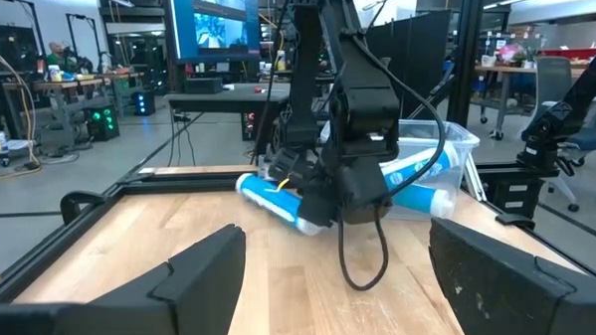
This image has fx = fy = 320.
If I'm looking through this camera, how far away is the surface at (211, 199)? In centimetres, please.
Answer: Looks like 64 cm.
Could you estimate how far the surface at (489, 249) is from the camera? In centimetres, please.
Answer: I'd say 8 cm.
Locate a loose blue silicone tube and estimate the distance from the camera (centimetres).
Answer: (275, 201), 52 cm
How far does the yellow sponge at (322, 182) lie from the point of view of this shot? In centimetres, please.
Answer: I don't see the yellow sponge anywhere in the frame.
